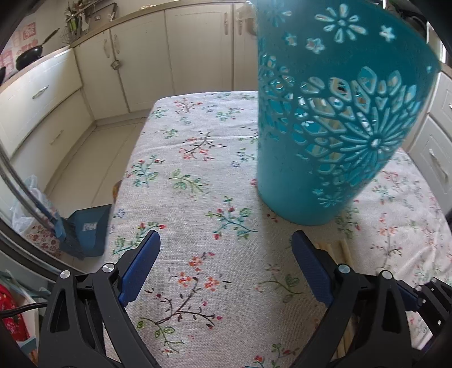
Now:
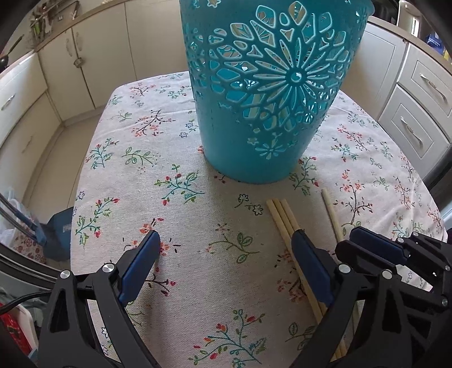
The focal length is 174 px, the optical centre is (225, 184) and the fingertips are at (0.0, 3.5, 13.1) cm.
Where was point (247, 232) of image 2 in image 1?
[295, 273]
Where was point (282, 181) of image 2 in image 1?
[329, 223]
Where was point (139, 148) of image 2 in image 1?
[188, 173]
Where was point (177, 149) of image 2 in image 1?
[229, 179]
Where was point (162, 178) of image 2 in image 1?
[214, 210]
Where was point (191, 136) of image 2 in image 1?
[244, 166]
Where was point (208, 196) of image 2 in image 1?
[260, 234]
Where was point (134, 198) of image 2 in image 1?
[183, 227]
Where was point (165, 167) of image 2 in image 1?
[217, 198]
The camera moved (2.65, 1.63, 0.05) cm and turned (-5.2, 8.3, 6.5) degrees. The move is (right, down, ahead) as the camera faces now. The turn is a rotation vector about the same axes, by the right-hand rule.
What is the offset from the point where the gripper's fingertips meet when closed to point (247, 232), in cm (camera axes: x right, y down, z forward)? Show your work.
Same point in image 1: (295, 273)
Lens distortion: too large to triangulate
Depth ~ 12.3 cm
Right of the camera = (x - centre x) * depth / focal length = (247 - 225) * 12.3 / 174 = 1.6 cm
Down from the camera = (y - centre y) * depth / focal length = (232 - 184) * 12.3 / 174 = 3.4 cm
From the fingertips = (right, down, depth) - fingertips = (1.6, 3.4, 12.3) - (0.0, 3.5, 13.1) = (1.6, -0.1, -0.8) cm
Between the fingers? yes
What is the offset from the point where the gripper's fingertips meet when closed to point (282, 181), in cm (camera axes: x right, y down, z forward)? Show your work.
Same point in image 1: (329, 223)
Lens distortion: too large to triangulate
Depth ~ 15.2 cm
Right of the camera ~ 5.2 cm
Down from the camera ~ -0.3 cm
From the fingertips = (right, down, depth) - fingertips = (5.2, -0.3, 15.2) - (0.0, 3.5, 13.1) = (5.2, -3.8, 2.1) cm
Between the fingers? no
